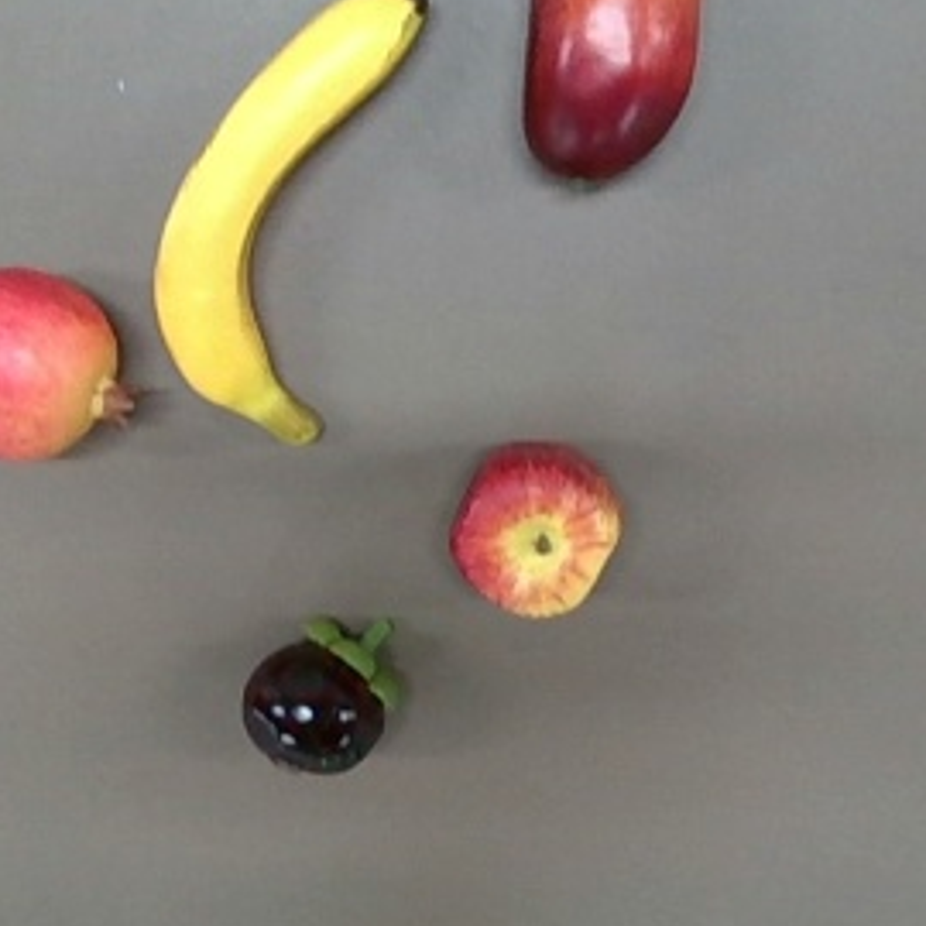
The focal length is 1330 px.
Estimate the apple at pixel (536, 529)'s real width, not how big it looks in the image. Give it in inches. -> 2.5 inches
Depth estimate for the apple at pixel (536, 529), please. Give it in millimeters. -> 526 millimeters
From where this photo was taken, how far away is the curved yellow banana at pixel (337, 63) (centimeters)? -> 50.8 centimeters
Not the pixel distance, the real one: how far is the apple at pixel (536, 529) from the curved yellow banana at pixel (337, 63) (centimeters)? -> 19.6 centimeters
